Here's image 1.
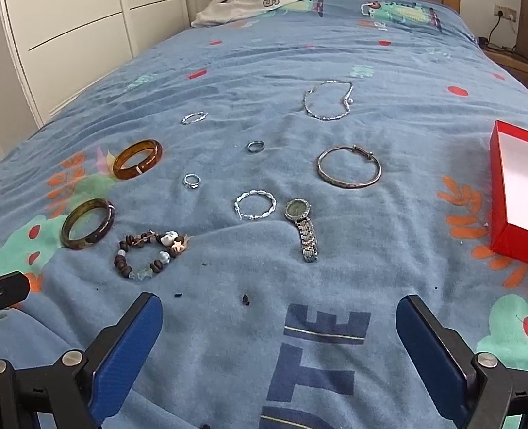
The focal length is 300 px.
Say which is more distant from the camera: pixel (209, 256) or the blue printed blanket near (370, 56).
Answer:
the blue printed blanket near (370, 56)
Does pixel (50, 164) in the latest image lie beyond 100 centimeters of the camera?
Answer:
no
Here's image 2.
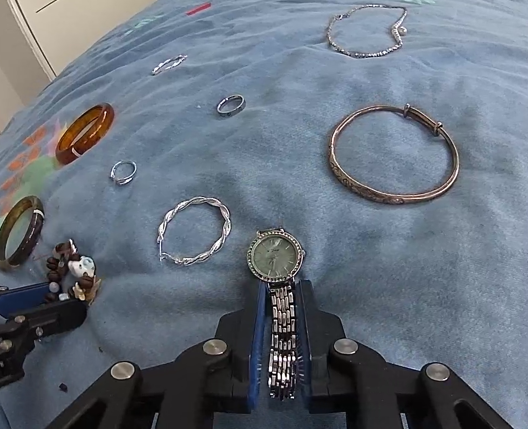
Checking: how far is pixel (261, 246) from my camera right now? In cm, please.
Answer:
about 13.0 centimeters
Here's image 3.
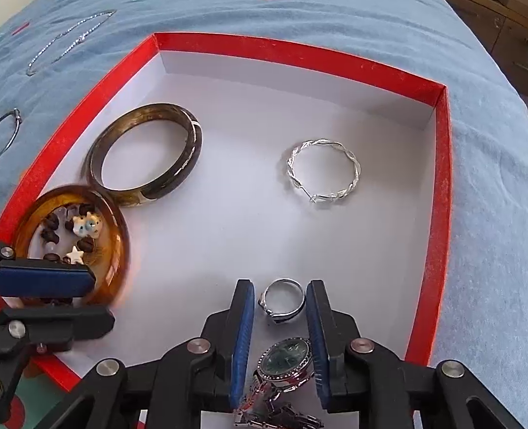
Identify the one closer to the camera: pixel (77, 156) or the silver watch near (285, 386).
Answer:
the silver watch near (285, 386)
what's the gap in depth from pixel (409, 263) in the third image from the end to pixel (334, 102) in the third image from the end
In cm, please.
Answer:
about 20.5 centimeters
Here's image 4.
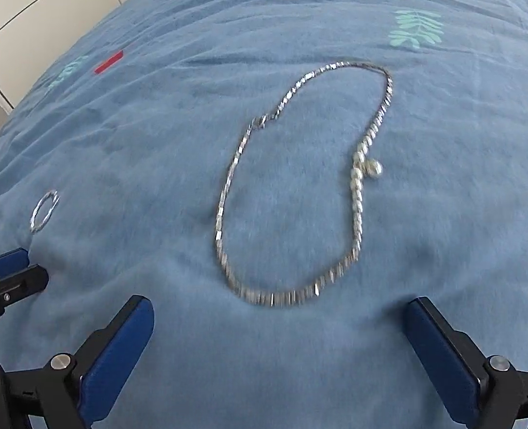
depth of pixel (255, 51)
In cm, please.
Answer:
about 21.4 centimeters
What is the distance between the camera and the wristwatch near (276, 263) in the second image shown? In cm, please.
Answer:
about 12.4 centimeters
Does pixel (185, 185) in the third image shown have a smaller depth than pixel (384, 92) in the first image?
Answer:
yes
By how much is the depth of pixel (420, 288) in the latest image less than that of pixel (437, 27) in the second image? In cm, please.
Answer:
11.8 centimeters
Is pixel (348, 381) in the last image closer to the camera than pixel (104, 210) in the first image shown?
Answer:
yes
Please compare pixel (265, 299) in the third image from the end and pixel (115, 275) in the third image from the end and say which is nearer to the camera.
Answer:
pixel (265, 299) in the third image from the end
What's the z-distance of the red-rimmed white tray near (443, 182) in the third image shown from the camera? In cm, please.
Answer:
about 11.2 centimeters
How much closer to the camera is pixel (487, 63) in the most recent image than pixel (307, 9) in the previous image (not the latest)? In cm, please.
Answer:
12.1 centimeters
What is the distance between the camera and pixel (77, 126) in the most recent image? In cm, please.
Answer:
about 23.8 centimeters
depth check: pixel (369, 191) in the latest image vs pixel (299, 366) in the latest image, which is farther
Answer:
pixel (369, 191) in the latest image
